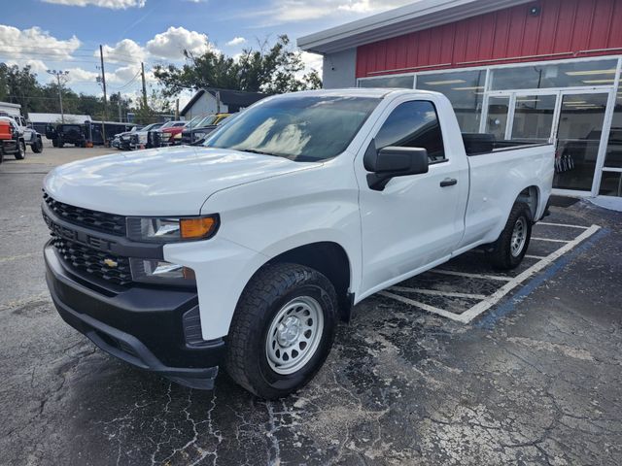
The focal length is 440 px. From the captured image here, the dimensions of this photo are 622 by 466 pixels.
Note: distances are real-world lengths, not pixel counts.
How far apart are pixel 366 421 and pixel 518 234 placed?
360cm

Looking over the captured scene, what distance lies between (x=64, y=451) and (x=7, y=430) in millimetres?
425

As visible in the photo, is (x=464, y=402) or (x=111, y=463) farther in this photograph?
(x=464, y=402)

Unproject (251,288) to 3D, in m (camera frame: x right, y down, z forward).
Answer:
(-0.33, 0.30, 2.38)

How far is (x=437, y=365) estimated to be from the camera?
316 centimetres

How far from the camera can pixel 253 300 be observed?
235 centimetres

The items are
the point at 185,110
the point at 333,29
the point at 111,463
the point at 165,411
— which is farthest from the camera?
the point at 185,110

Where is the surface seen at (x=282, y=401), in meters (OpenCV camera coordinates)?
(-0.18, 1.05, 2.73)

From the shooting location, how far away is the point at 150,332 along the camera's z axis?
6.97ft

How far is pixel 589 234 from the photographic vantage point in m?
7.19

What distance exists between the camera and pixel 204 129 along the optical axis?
51.8 feet

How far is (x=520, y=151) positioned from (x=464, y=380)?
9.93ft

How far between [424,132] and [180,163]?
205cm

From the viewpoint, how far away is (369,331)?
3672mm

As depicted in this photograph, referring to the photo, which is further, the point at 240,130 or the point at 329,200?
the point at 240,130

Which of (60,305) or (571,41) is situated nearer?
(60,305)

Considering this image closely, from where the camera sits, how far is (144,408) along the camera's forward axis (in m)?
2.65

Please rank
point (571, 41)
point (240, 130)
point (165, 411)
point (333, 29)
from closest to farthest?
point (165, 411) → point (240, 130) → point (571, 41) → point (333, 29)

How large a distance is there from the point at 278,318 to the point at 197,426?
0.76 meters

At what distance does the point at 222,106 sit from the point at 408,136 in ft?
116

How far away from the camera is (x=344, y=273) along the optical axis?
2.94 metres

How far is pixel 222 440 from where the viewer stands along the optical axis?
2.39 metres

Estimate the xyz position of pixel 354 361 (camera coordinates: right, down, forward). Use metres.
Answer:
(0.32, 0.94, 3.20)
